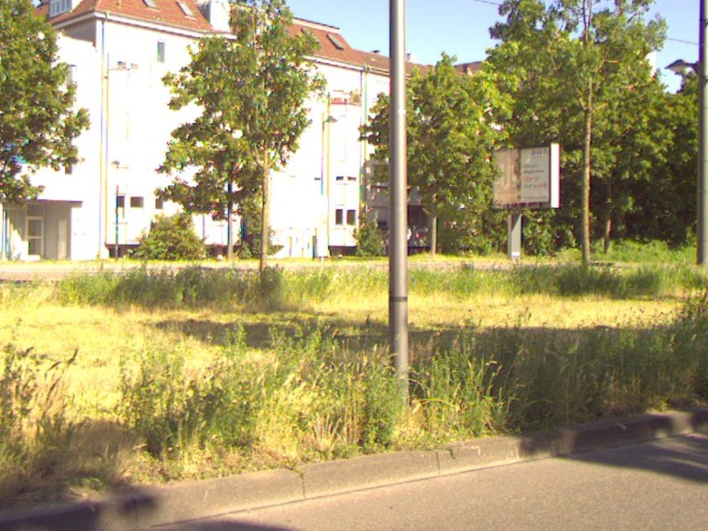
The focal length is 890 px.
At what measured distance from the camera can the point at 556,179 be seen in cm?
4869

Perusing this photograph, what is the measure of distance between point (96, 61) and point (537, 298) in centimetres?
3533

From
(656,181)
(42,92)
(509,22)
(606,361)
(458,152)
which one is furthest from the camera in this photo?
(656,181)

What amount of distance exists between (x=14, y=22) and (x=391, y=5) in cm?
2693

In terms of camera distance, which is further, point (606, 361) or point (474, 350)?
point (606, 361)

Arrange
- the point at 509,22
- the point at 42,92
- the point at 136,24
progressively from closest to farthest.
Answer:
the point at 509,22 → the point at 42,92 → the point at 136,24

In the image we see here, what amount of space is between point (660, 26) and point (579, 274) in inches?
310

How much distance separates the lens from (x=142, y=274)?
15097 mm

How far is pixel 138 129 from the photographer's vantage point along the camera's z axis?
155 ft

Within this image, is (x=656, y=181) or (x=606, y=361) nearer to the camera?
(x=606, y=361)

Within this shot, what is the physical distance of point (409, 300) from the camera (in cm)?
1605

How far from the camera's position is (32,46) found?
2950 cm

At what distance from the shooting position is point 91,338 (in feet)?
31.6

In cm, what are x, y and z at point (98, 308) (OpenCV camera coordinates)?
(-385, 64, 1304)

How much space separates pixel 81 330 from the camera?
10068mm

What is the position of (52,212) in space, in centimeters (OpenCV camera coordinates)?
(-1586, -265, 4506)

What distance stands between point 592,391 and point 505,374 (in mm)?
832

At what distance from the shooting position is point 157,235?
47128 millimetres

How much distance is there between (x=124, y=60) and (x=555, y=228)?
25.0 metres

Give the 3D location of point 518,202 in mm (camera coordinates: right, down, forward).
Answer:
(8131, -3131, 47143)

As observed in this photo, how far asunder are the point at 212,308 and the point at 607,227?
1603 inches

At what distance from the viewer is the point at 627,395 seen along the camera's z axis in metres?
7.17

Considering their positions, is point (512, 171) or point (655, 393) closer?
point (655, 393)
